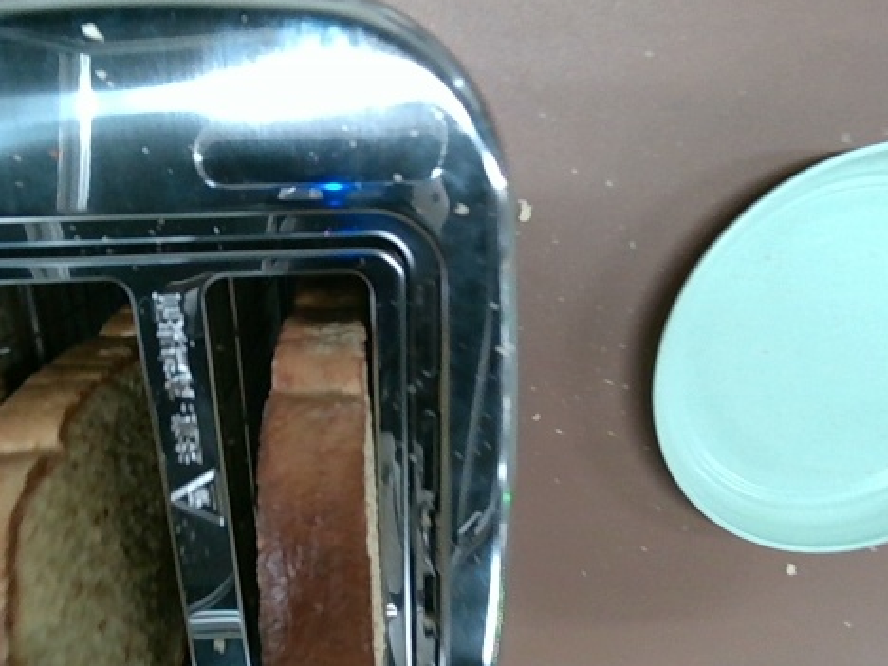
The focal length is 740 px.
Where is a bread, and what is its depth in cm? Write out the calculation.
Pixel: (317, 556)
Edges: (258, 569), (377, 567)
Size in pixels = √((377 - 258)² + (569 - 567)²) = 119 px
Actual size ≈ 2.0 cm
Depth = focal length · actual size / size in pixels = 740 · 2.0 / 119 = 12.4 cm
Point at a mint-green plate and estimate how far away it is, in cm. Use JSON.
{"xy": [820, 376], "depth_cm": 35.9}
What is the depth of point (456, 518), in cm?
18.1
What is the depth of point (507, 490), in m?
0.18
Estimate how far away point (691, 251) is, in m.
0.34
